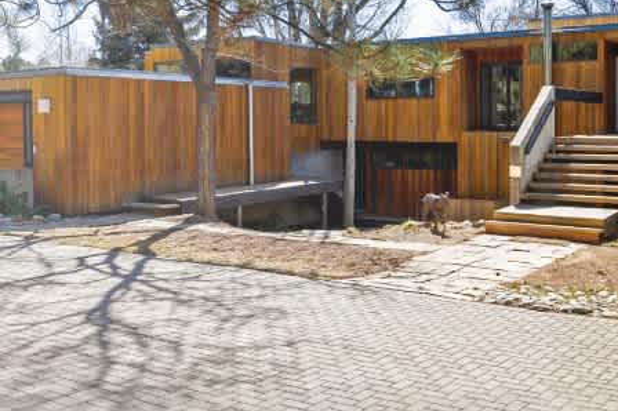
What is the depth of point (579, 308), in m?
6.926
